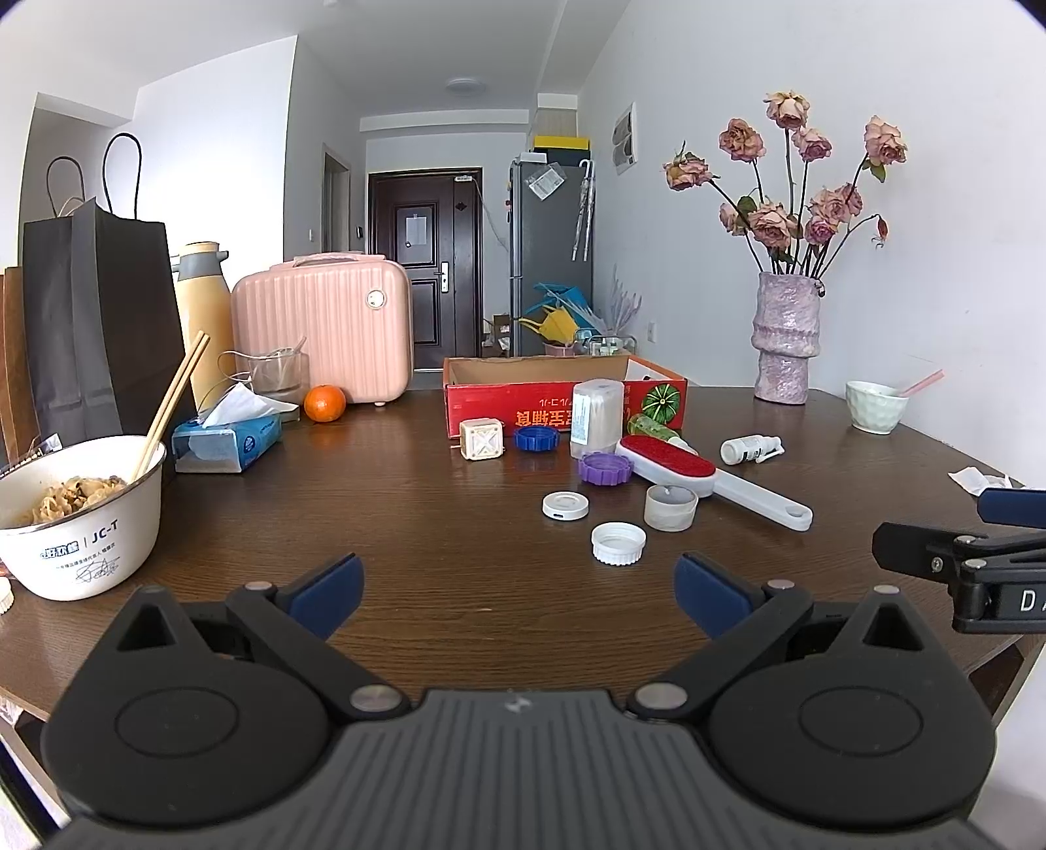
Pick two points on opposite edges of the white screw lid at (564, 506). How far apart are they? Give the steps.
Physical span: about 4.0 cm
Opposite edges: (542, 506), (588, 506)
Span in the image = 588 - 542 = 46 px
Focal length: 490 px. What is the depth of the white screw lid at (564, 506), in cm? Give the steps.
Distance from the camera = focal length * physical span / span in the image = 490 * 4.0 / 46 = 42.6 cm
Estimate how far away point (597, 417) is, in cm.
52.3
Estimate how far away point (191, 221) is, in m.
2.349
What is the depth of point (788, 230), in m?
0.600
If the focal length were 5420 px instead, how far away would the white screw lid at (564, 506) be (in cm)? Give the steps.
Distance from the camera = focal length * physical span / span in the image = 5420 * 4.0 / 46 = 471.3 cm
